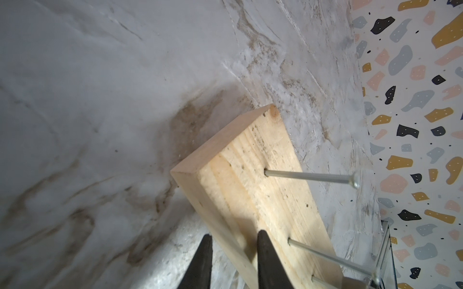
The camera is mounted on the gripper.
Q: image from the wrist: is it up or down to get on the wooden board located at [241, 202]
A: Shift up, then it points at the wooden board.
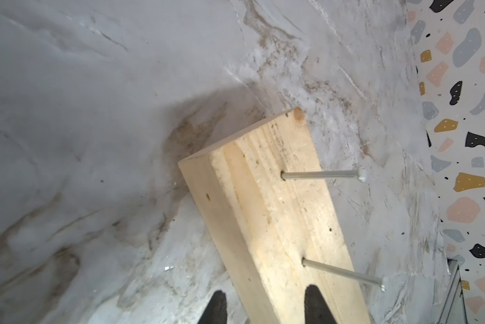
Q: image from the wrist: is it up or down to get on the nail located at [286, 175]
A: Shift up, then it points at the nail located at [286, 175].
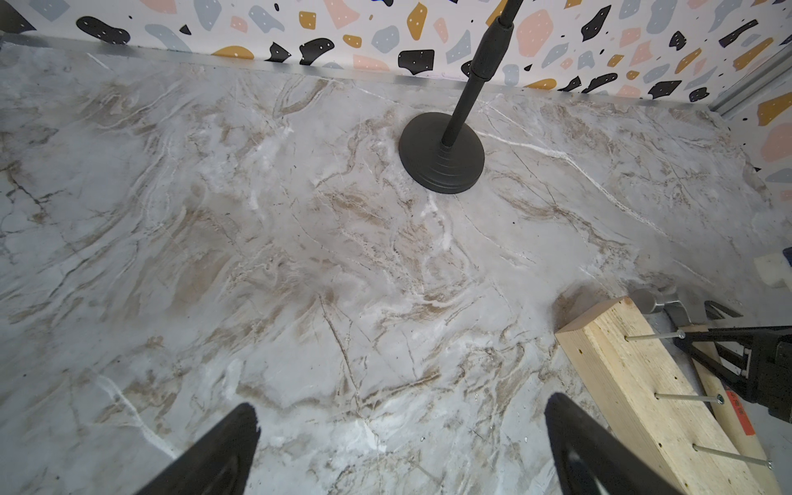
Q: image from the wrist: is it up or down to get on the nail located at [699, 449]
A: Shift down, then it points at the nail located at [699, 449].
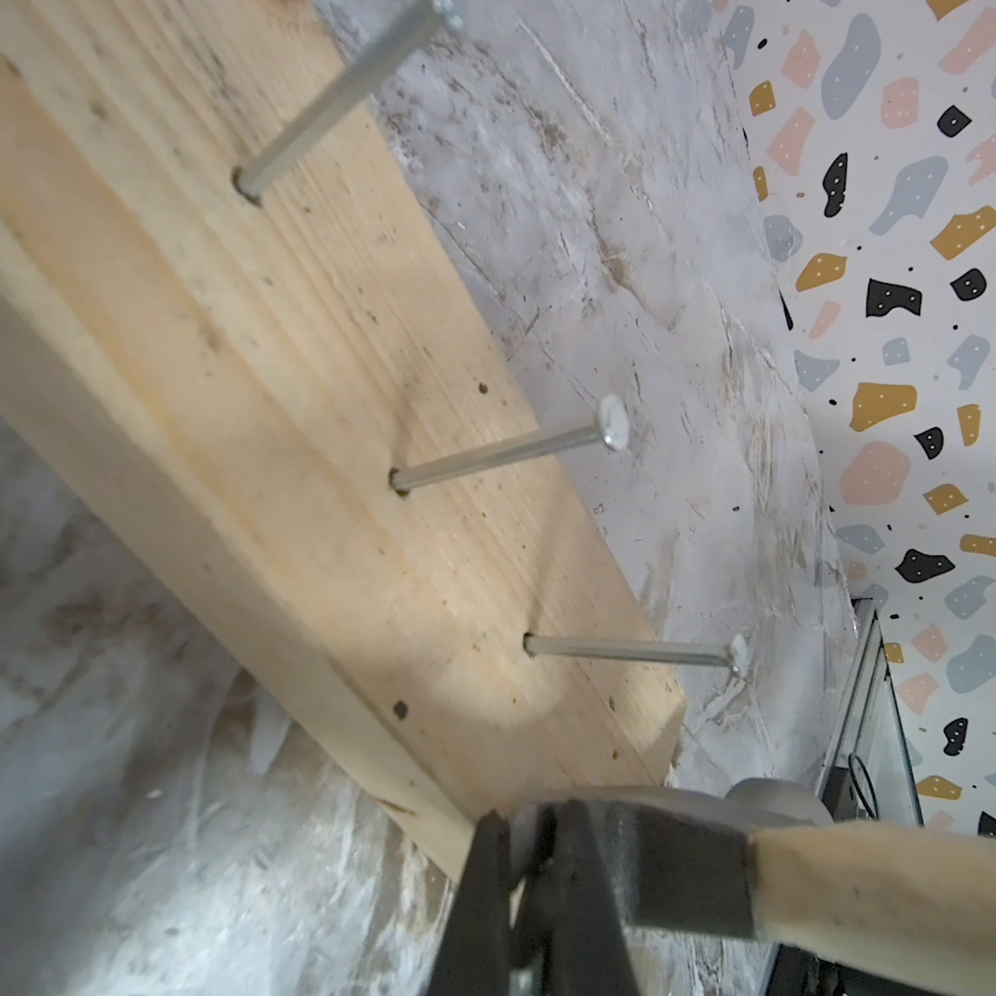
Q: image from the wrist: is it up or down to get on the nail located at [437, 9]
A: Shift up, then it points at the nail located at [437, 9].
